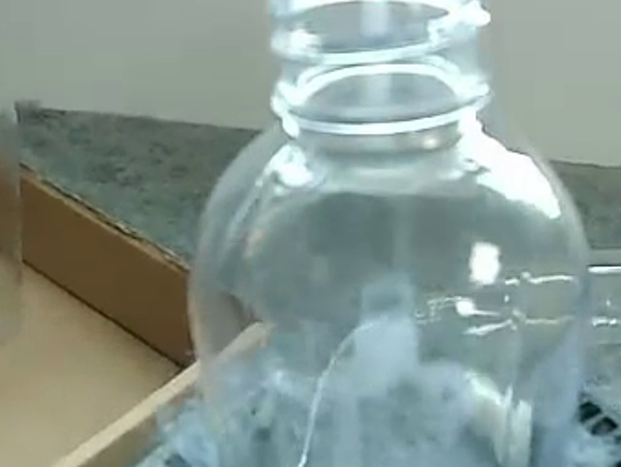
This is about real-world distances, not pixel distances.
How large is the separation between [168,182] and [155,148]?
0.123 feet

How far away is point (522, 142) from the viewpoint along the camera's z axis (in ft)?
1.64

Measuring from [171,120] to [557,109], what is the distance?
0.23m

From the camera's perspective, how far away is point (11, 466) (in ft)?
0.85

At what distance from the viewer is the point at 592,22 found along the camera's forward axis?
0.47 metres

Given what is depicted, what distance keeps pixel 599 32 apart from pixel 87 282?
1.054 feet

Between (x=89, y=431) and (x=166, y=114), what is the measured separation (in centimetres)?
23.0

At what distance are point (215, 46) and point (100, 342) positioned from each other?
7.68 inches

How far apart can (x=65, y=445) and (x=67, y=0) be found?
243 millimetres

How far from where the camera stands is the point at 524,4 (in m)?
0.46

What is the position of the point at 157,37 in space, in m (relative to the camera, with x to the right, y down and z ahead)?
(-0.079, -0.101, 0.439)

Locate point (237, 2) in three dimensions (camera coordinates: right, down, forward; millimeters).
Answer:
(-37, -118, 434)

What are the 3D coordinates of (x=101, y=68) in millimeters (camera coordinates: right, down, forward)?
(-109, -86, 444)

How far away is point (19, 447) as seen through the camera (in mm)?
267

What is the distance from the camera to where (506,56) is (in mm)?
470

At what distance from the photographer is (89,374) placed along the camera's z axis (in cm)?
29.9

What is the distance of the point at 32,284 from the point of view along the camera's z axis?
13.02 inches

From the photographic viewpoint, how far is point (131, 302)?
306 mm
